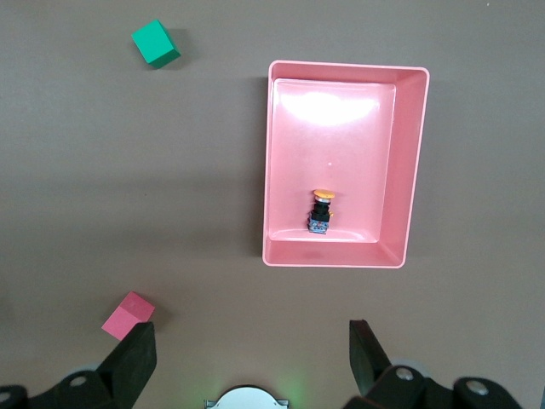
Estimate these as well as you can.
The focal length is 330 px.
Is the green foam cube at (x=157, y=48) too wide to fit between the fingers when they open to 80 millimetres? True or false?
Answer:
False
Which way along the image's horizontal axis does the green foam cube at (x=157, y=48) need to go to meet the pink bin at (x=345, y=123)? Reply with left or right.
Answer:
Right
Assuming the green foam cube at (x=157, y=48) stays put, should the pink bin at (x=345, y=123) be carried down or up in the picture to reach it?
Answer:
Up
